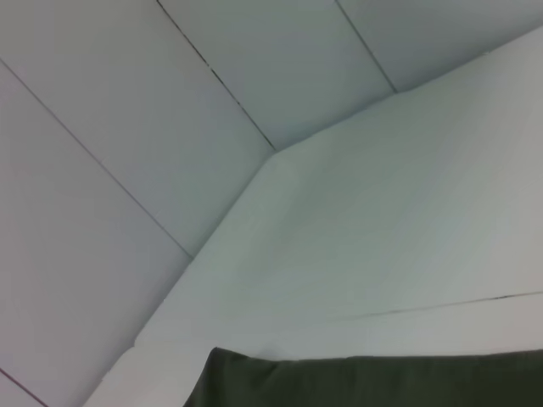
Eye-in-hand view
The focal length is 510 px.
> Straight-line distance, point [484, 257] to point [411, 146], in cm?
33.3 cm
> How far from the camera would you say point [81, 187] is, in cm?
98.7 cm
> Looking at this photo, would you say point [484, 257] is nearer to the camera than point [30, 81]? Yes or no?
yes
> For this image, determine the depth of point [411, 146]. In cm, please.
79.8 cm
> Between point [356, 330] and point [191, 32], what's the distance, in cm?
88.8 cm
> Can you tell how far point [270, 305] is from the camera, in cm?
71.1 cm
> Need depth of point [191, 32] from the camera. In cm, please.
119.4 cm
